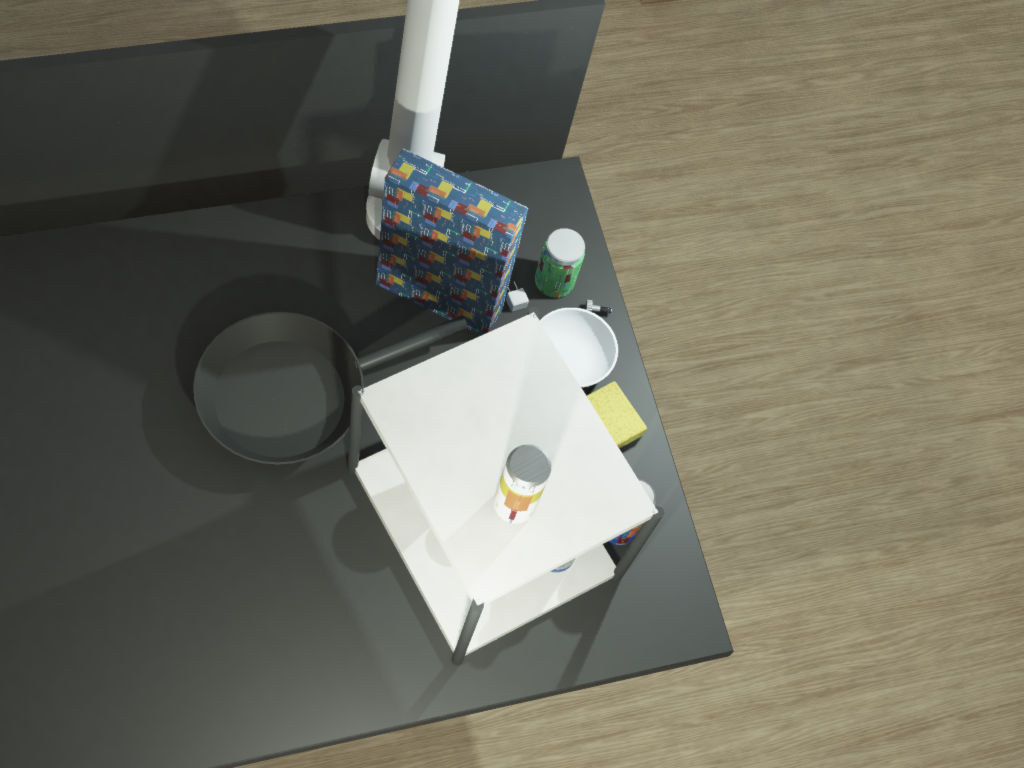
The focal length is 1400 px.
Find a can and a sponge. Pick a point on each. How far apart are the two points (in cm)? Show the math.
Can: at (522, 483), depth ≈ 159.9 cm
Sponge: at (617, 415), depth ≈ 205.5 cm
Offset in the image plane ≈ 15.8 cm
Depth offset = 205.5 - 159.9 = 45.6 cm
Distance = √(offset in the image plane² + depth offset²) = √(15.8² + 45.6²) = 48.3 cm
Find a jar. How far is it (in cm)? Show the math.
Pixel: (560, 262)
Edge pixels: (541, 256), (579, 269)
Size in pixels = √((579 - 541)² + (269 - 256)²) = 40 px
Real size ≈ 6.0 cm
Depth = focal length × real size / size in pixels = 1400 × 6.0 / 40 = 210.0 cm
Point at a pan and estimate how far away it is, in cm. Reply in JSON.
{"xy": [287, 384], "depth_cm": 204.2}
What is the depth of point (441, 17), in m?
1.806
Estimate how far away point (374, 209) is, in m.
2.150
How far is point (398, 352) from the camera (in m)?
2.034
